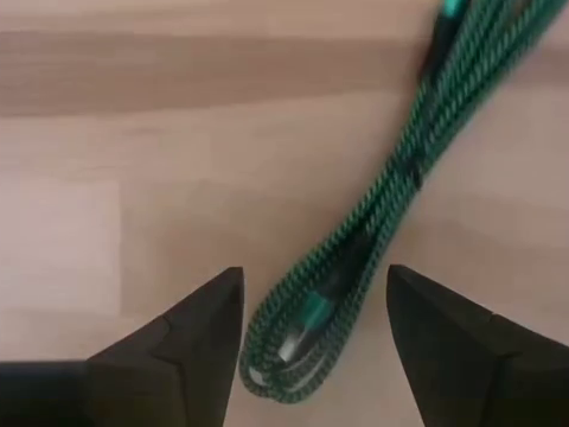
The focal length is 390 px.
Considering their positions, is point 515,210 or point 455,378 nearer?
point 455,378

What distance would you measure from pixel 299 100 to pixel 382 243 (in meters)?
0.051

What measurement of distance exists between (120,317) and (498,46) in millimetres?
146

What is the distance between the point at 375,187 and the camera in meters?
0.116

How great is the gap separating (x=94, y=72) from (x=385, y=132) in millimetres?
95

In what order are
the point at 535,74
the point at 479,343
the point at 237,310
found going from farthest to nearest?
the point at 535,74, the point at 237,310, the point at 479,343

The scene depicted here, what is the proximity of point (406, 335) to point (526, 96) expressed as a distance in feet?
0.265

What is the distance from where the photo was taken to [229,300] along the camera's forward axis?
0.082 metres

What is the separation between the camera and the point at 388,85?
117 mm

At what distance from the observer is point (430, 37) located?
0.115 meters

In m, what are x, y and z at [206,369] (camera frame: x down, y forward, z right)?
(0.028, 0.068, -0.014)

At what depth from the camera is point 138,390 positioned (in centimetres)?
4.2

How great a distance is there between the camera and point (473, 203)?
119mm

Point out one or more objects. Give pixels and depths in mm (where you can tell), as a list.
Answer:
- counter (25, 178): 129 mm
- green braided cable (382, 214)

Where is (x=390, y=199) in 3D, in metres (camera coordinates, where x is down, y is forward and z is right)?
(-0.004, 0.115, 0.032)

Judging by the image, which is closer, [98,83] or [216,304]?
[216,304]

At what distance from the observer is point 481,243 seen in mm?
120

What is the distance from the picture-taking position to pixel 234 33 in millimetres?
119
